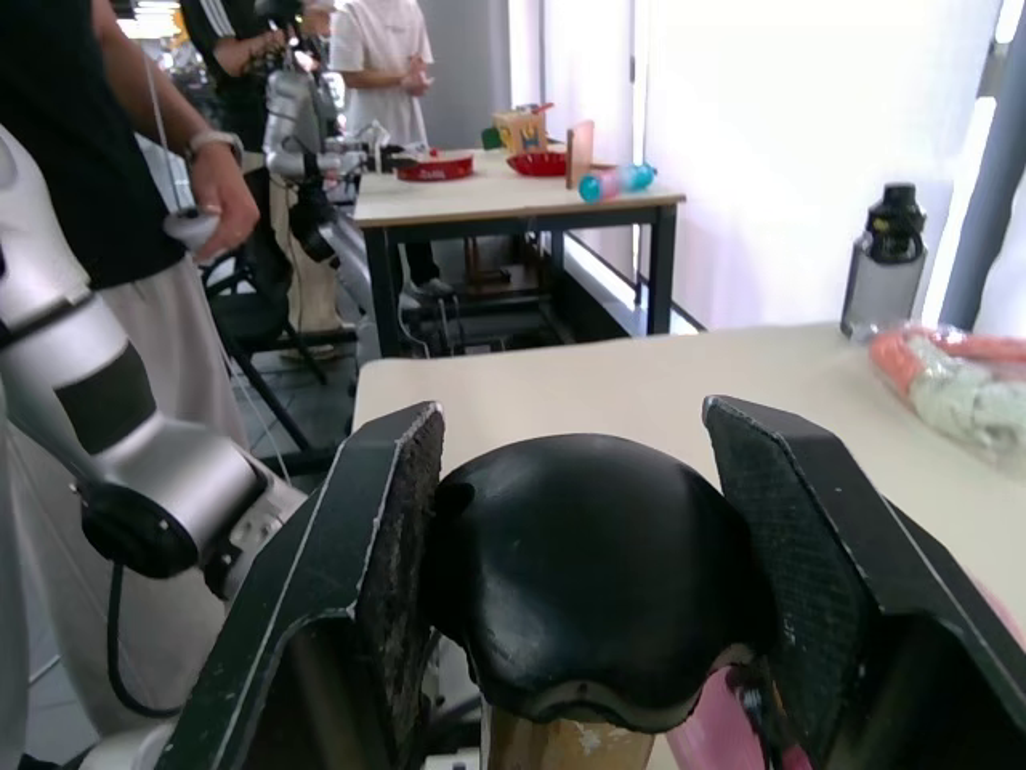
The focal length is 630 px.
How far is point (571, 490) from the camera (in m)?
0.079
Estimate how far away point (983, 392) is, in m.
0.588
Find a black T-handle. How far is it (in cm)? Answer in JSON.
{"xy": [584, 578], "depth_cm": 7.0}
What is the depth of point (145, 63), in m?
0.772
